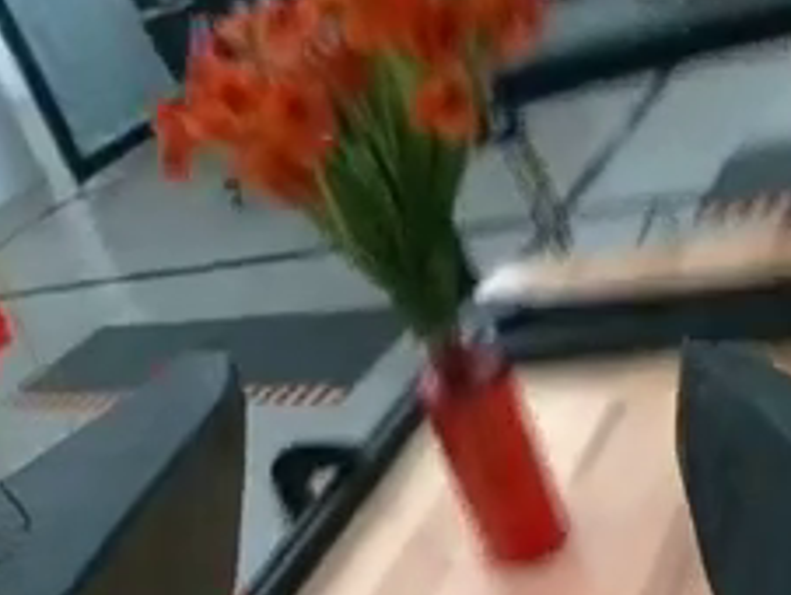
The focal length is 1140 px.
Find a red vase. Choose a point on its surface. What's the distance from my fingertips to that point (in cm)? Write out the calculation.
Where the fingertips would meet: at (468, 391), depth ≈ 11.0 cm
Red vase: at (474, 397), depth ≈ 59.9 cm
Ahead = object depth − fingertip depth = 59.9 − 11.0 = 48.9 cm
Right of the fingertips ≈ 4.8 cm
Down from the fingertips ≈ 8.9 cm
Straight-line distance = √(ahead² + right² + down²) = √(48.9² + 4.8² + 8.9²) = 49.9 cm
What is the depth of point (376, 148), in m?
0.528
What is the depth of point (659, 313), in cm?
80.0
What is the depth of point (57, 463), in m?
0.079
